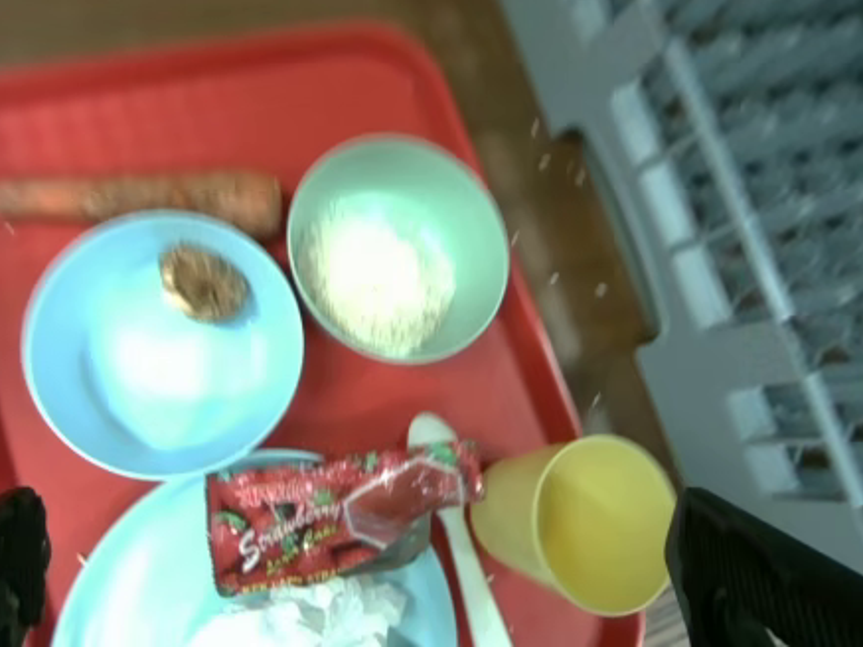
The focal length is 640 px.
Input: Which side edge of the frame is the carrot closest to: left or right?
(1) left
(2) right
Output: (1) left
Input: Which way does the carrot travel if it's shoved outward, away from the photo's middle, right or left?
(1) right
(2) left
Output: (2) left
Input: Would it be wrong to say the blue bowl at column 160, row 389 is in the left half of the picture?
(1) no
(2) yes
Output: (1) no
